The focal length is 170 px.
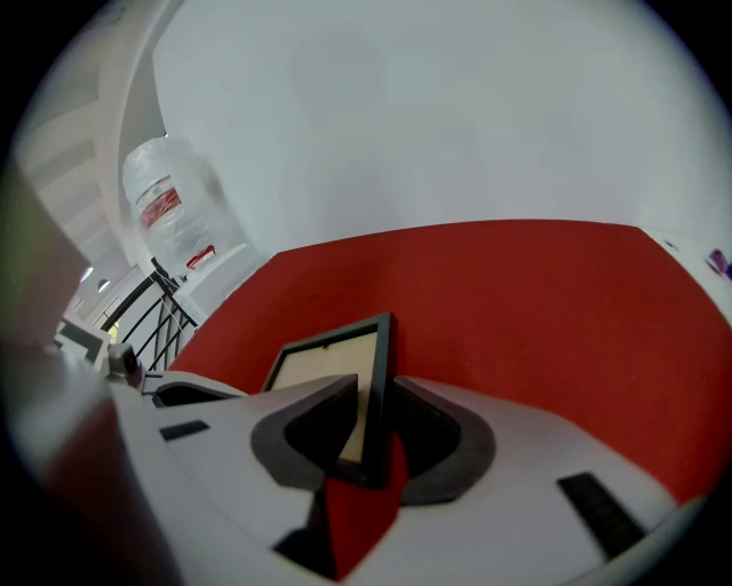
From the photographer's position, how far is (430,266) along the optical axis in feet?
0.851

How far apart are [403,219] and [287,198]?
337 millimetres

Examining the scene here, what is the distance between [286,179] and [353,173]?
0.668ft

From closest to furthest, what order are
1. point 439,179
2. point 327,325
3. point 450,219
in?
1. point 327,325
2. point 439,179
3. point 450,219

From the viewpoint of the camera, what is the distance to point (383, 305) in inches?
8.83

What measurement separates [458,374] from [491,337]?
5.2 cm

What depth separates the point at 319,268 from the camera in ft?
1.215

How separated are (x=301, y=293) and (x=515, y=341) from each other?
0.324 metres

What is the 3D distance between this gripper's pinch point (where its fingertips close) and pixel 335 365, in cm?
3.8

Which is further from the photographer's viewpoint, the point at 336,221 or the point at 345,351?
the point at 336,221

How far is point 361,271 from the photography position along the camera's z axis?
30.6 centimetres

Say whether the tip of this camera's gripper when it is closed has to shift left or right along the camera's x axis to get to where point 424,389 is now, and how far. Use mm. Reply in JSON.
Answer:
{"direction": "right", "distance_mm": 37}

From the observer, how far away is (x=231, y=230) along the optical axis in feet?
1.704

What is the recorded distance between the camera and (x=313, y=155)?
0.347 m

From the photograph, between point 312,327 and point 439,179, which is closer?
point 312,327

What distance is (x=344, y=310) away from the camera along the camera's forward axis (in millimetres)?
238

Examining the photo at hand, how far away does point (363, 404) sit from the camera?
107 mm

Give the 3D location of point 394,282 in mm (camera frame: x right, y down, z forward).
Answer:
(37, -14, 256)

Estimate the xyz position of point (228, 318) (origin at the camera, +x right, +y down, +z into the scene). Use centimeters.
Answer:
(-32.4, 6.2, 33.1)

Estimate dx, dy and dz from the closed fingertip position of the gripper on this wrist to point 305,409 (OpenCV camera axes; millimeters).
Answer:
(-20, -3, -44)

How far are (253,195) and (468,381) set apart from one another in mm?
692

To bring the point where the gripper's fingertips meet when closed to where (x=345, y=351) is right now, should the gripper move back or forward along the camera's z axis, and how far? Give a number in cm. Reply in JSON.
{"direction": "forward", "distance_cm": 3.3}

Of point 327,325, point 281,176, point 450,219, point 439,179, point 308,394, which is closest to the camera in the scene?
point 308,394

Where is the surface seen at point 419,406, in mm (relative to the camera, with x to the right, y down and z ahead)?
(25, 59, 77)

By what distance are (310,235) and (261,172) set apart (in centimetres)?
24.9

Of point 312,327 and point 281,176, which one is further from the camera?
point 281,176

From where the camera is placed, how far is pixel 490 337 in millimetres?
145
